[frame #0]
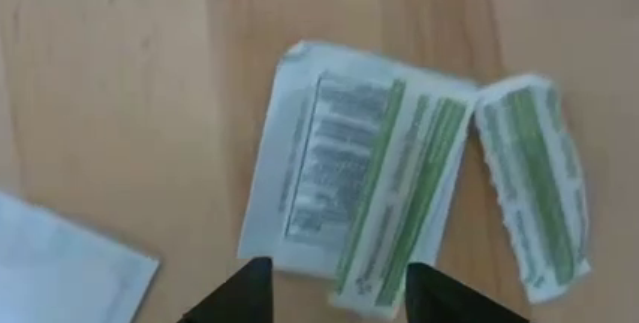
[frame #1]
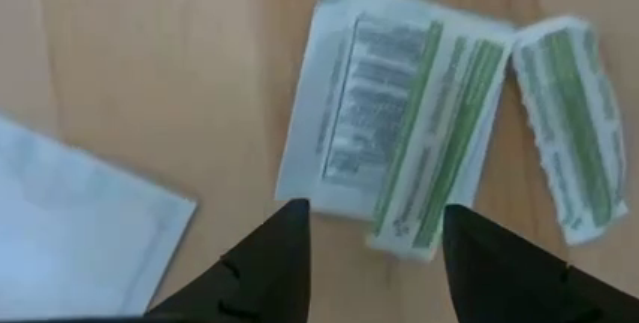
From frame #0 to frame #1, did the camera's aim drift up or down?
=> Down.
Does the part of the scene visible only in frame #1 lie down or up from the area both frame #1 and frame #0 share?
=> Down.
